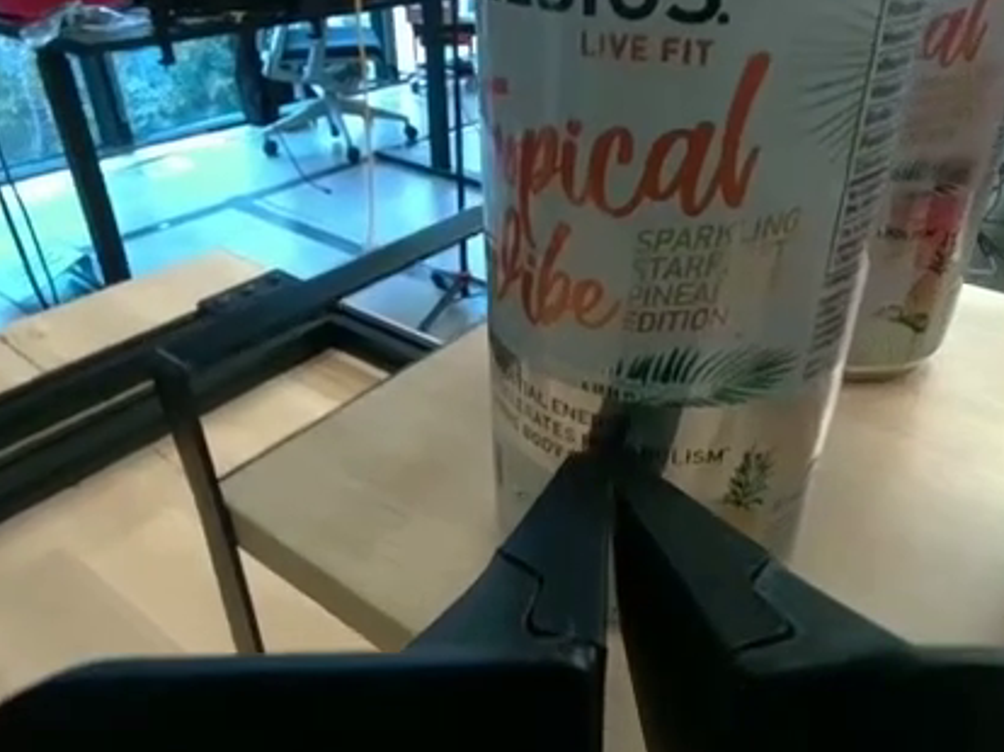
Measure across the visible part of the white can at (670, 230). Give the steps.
True size ≈ 4.9 cm
Edge pixels: (488, 230), (869, 230)
Size in pixels = 869 − 488 = 381 px
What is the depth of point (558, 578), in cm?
6.9
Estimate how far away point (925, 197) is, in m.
0.168
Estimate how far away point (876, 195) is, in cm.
10.0
